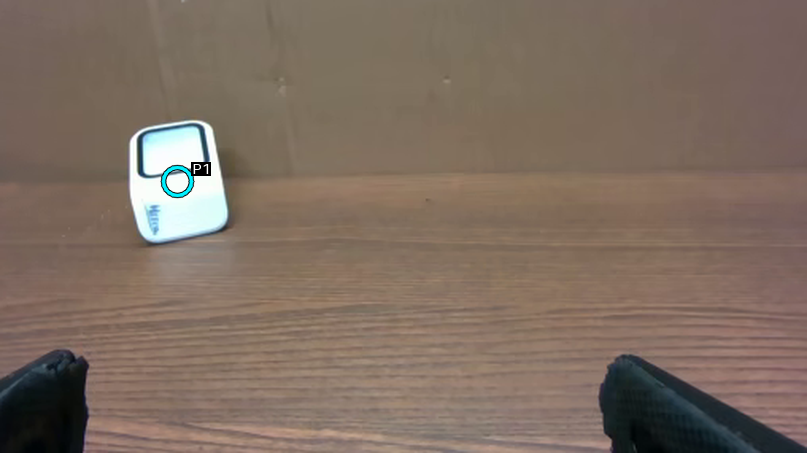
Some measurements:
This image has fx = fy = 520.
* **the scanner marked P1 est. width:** 9 cm
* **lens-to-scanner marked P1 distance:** 51 cm
